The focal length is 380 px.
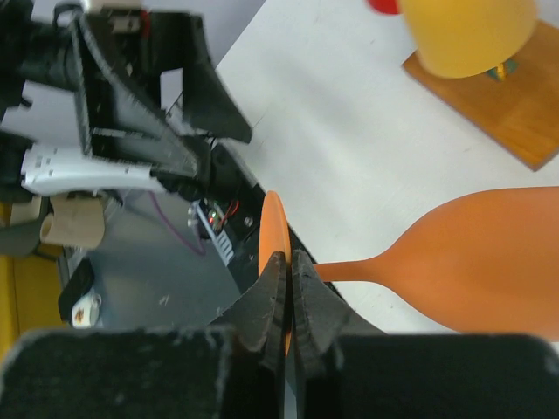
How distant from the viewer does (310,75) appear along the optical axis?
60.4cm

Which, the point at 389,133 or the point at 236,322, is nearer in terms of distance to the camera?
the point at 236,322

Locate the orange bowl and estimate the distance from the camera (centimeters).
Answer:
(526,262), 13.5 centimeters

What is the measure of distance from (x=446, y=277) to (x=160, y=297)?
63.6 cm

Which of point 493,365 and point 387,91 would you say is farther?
point 387,91

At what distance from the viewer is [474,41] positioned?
0.240m

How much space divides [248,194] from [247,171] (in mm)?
45

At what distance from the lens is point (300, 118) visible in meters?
0.593

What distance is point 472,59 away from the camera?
0.253 metres

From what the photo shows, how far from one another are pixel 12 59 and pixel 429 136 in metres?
0.424

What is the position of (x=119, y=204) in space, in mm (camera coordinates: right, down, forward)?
(-367, -11, 876)

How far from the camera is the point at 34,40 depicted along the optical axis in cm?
30.4

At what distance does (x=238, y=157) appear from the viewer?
0.663m

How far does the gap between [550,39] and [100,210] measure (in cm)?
90.2

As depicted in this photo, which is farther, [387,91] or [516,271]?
[387,91]

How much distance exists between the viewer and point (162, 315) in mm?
682

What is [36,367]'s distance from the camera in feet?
0.106

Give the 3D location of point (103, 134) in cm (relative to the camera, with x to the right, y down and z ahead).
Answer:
(-13.0, -5.5, 28.2)
